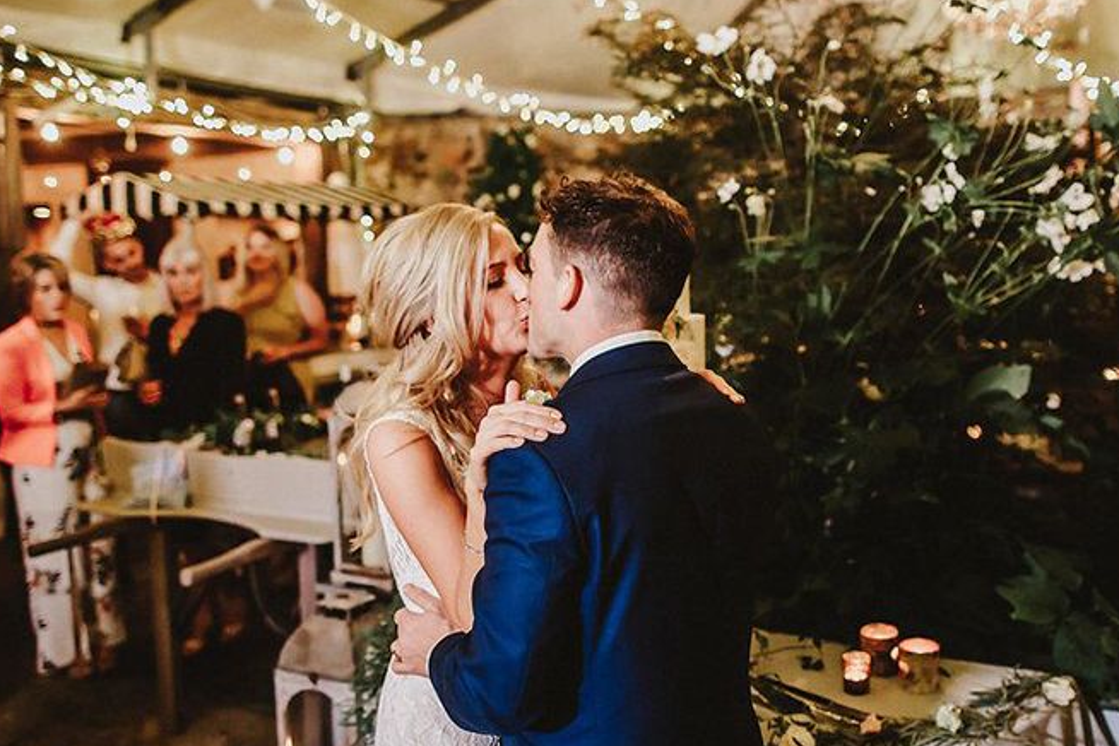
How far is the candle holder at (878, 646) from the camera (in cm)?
227.0
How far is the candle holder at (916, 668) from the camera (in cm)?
217.4
